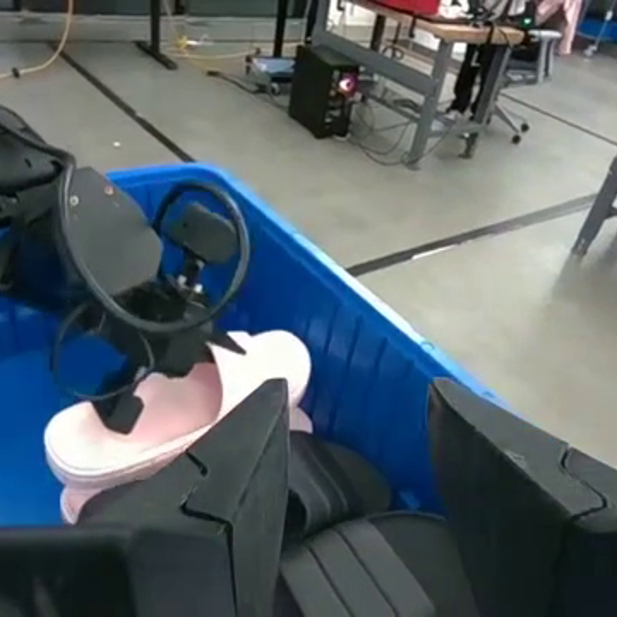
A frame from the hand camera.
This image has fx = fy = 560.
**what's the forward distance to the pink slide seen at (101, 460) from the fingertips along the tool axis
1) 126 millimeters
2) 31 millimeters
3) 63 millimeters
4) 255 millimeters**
4

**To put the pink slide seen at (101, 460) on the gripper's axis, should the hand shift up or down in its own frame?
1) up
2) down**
2

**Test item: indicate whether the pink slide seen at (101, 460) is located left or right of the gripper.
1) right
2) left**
2

